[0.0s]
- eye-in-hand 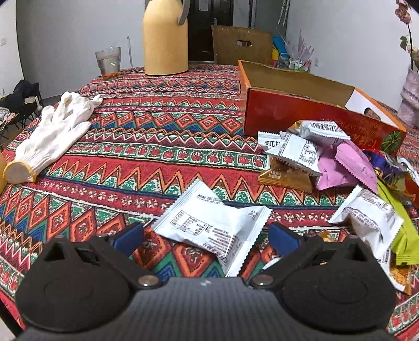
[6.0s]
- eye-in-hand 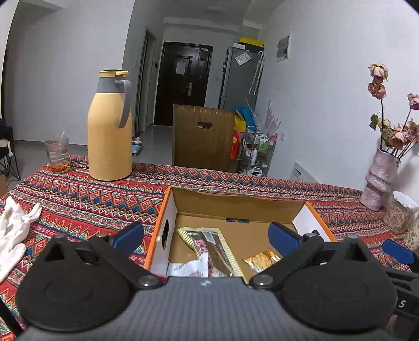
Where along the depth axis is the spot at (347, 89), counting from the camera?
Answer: ~90.9 cm
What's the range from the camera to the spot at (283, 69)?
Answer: ~188.9 cm
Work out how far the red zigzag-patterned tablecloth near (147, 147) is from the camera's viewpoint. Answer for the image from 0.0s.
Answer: ~24.1 cm
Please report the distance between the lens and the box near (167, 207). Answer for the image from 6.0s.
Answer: ~36.0 cm
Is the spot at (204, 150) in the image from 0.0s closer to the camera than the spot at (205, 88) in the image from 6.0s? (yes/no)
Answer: yes
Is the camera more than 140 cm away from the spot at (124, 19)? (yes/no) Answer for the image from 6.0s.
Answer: yes
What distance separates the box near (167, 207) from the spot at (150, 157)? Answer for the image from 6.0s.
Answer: ~251.8 cm
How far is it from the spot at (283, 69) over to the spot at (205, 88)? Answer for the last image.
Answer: ~284.0 cm
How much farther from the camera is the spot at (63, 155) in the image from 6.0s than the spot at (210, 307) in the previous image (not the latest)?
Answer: 44.8 cm
